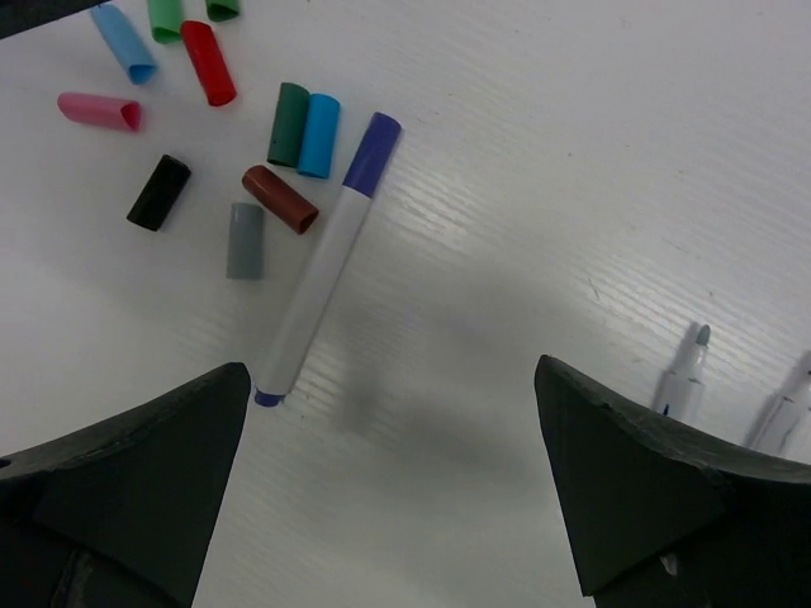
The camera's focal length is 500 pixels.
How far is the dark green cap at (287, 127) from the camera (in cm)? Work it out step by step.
Real span ≈ 3.1 cm
Edges: (281, 164), (296, 85)
Span in the image = √((296 − 281)² + (164 − 85)²) = 80 px
Depth = focal length × real span ÷ span in the image = 500 × 3.1 ÷ 80 = 19.4 cm
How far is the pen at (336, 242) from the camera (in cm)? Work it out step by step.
Real span ≈ 12.1 cm
Edges: (263, 404), (393, 120)
Span in the image = √((393 − 263)² + (404 − 120)²) = 312 px
Depth = focal length × real span ÷ span in the image = 500 × 12.1 ÷ 312 = 19.4 cm
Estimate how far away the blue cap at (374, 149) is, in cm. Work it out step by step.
Real span ≈ 3.0 cm
Edges: (357, 190), (389, 116)
Span in the image = √((389 − 357)² + (190 − 116)²) = 81 px
Depth = focal length × real span ÷ span in the image = 500 × 3.0 ÷ 81 = 18.5 cm
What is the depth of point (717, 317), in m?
0.18
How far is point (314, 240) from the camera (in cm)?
19.9
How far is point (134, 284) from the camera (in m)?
0.21
